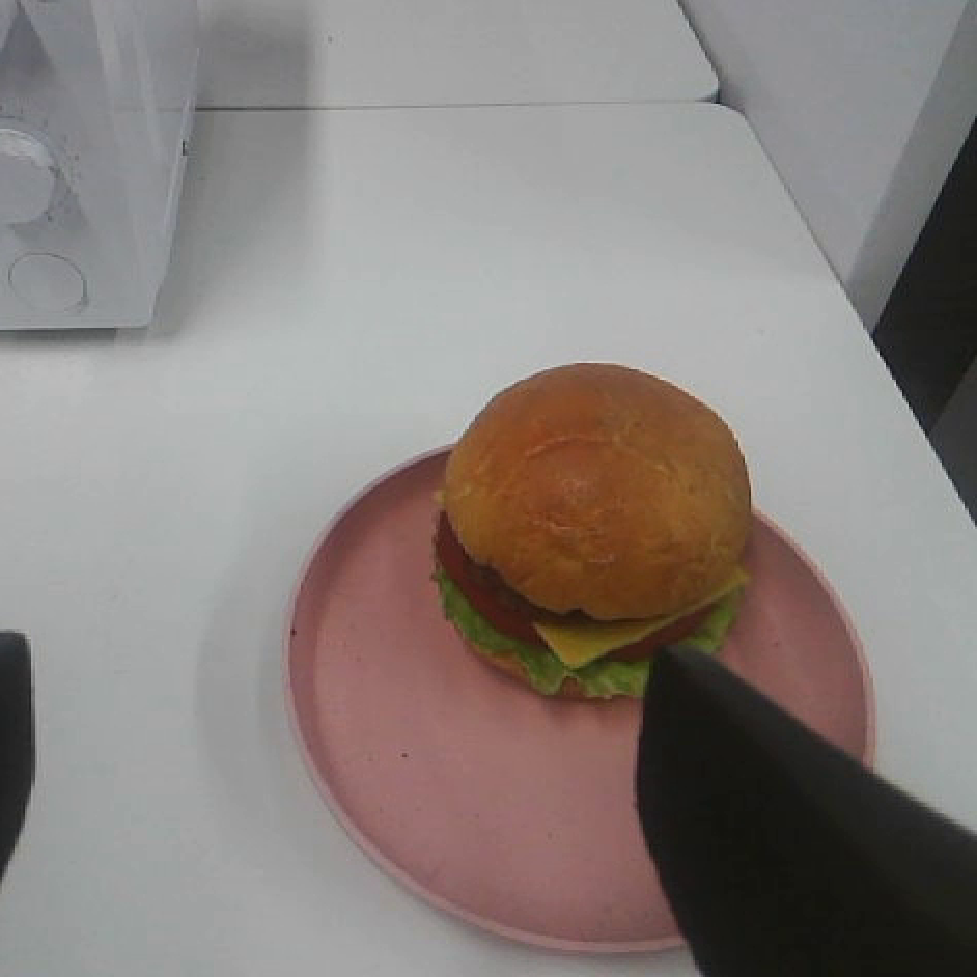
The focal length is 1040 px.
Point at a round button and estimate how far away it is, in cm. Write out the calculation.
Location: (44, 281)
Edge pixels: (11, 283), (84, 283)
Size in the image = 84 - 11 = 73 px
True size ≈ 3.3 cm
Distance = focal length × true size / size in the image = 1040 × 3.3 / 73 = 47.0 cm
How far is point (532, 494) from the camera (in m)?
0.341
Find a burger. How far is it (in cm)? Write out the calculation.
Location: (598, 498)
Edge pixels: (585, 698), (599, 364)
Size in the image = √((599 - 585)² + (698 - 364)²) = 334 px
True size ≈ 11.7 cm
Distance = focal length × true size / size in the image = 1040 × 11.7 / 334 = 36.4 cm
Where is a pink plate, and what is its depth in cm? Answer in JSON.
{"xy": [482, 789], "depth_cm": 35.4}
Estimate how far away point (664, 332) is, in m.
0.518
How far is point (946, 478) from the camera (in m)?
0.451
